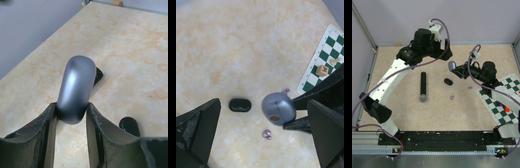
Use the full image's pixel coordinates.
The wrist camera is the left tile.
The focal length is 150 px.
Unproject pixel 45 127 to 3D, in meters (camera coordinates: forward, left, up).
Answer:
(0.086, 0.022, -0.025)

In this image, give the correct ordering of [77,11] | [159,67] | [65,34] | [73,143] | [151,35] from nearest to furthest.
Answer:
[73,143] < [159,67] < [151,35] < [65,34] < [77,11]

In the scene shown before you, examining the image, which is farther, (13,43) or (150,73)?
(13,43)

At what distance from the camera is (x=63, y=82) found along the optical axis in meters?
0.122

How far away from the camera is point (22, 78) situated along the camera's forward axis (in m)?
0.616

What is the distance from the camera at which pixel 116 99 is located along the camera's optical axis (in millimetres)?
396

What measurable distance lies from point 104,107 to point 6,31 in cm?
56.3

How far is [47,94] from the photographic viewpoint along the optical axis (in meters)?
0.506

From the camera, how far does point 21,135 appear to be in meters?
0.070

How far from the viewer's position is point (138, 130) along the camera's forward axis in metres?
0.318

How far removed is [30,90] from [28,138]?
0.516 meters

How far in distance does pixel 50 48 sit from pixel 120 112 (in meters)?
0.434

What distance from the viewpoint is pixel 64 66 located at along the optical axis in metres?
0.555

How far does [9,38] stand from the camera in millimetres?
682

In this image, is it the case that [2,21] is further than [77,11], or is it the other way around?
[77,11]

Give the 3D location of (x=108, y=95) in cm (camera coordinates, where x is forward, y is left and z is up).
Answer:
(41.2, -6.6, -3.0)

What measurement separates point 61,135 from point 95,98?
0.136 metres
